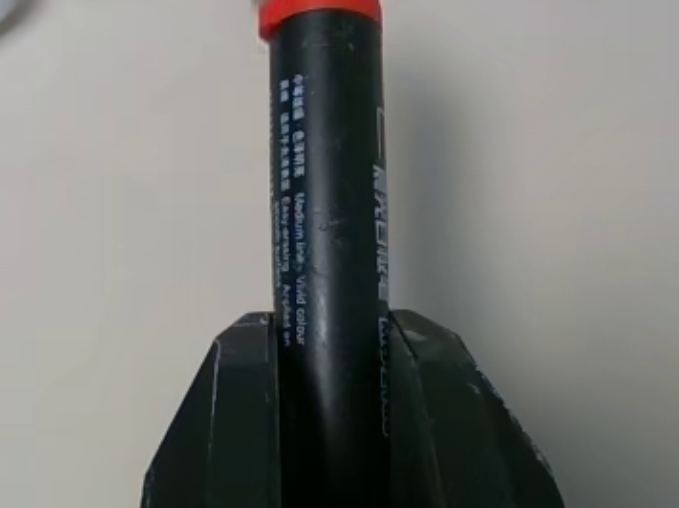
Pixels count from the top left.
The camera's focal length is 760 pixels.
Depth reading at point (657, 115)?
Depth: 20.2 cm.

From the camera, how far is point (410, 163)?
I'd say 19.7 cm.

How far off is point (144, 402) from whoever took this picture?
The depth is 18.0 cm.

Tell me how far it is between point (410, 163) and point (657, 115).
Around 6.5 cm, point to point.

